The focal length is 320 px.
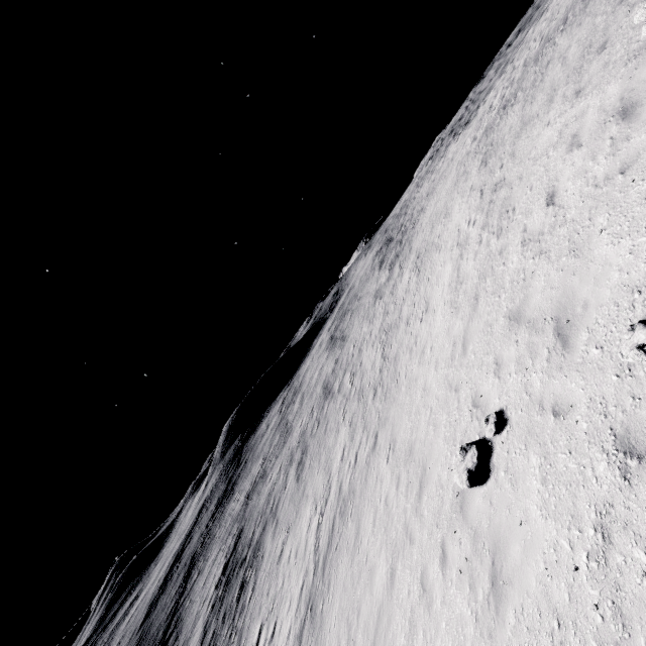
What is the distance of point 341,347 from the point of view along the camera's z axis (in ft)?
130

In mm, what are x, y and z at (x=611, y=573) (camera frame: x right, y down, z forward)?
(3147, 2739, 3527)

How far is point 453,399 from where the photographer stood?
30.1 feet

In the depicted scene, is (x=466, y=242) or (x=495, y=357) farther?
(x=466, y=242)

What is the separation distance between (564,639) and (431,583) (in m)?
3.90

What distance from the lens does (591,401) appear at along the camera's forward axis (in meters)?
4.52

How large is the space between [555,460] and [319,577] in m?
16.0

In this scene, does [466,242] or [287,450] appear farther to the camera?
[287,450]

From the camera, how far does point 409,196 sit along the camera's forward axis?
65.9 metres

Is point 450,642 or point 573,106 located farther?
point 573,106

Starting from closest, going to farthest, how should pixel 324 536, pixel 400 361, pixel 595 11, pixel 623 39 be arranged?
pixel 623 39, pixel 595 11, pixel 400 361, pixel 324 536

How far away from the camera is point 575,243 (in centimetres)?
612

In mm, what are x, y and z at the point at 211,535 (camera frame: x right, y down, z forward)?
(-18280, 34823, 52938)

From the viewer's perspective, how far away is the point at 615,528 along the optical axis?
364cm

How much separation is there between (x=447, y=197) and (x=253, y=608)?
112ft

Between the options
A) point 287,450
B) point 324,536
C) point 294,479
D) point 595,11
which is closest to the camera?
point 595,11

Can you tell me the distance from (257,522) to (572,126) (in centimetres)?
4031

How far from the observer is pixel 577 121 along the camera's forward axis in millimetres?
7812

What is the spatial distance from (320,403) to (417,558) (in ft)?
89.6

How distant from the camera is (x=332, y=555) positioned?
15461 millimetres

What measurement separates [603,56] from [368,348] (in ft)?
66.7

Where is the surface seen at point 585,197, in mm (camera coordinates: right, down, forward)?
(5145, -2459, 6320)

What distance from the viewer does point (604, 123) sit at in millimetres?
6598
